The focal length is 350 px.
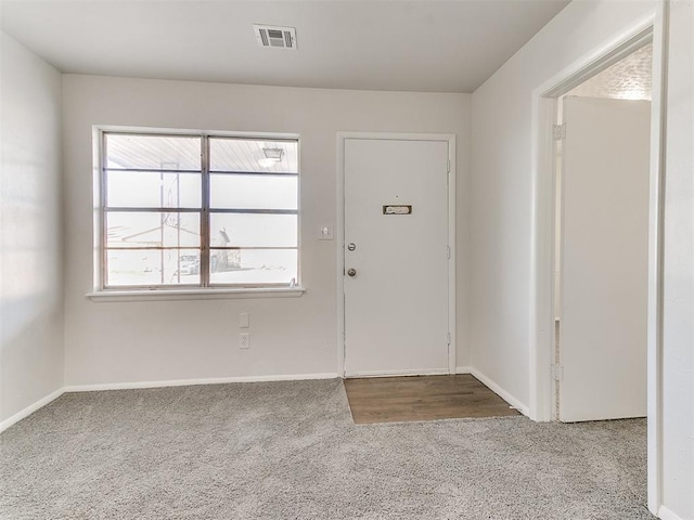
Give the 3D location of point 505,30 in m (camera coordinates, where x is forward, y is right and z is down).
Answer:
(2.17, 0.97, -1.41)

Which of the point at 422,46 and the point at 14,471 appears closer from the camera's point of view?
the point at 14,471

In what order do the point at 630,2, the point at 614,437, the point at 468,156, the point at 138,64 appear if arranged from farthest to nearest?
the point at 468,156 → the point at 138,64 → the point at 614,437 → the point at 630,2

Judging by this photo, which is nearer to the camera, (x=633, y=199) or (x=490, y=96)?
(x=633, y=199)

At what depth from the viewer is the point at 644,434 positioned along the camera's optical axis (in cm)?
207

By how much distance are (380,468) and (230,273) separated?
192cm

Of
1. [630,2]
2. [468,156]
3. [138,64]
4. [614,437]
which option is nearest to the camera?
[630,2]

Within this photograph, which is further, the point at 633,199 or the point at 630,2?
the point at 633,199

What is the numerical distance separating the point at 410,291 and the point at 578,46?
6.44 ft

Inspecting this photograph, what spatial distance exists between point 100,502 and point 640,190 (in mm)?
3320

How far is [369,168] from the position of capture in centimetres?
300

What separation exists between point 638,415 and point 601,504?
1071mm

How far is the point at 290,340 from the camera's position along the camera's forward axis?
2.97m

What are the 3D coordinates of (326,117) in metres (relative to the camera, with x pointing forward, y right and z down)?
(2.96, -0.17, -1.19)

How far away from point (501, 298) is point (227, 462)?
2108mm

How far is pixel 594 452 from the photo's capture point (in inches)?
75.2

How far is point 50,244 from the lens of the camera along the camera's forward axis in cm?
257

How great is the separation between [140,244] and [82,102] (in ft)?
3.77

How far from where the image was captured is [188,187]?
293cm

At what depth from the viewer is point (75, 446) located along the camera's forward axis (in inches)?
78.0

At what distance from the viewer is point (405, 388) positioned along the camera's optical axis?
282 centimetres

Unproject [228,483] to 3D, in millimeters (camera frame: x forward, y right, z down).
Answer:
(1666, -559, 1054)

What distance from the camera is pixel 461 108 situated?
308 centimetres
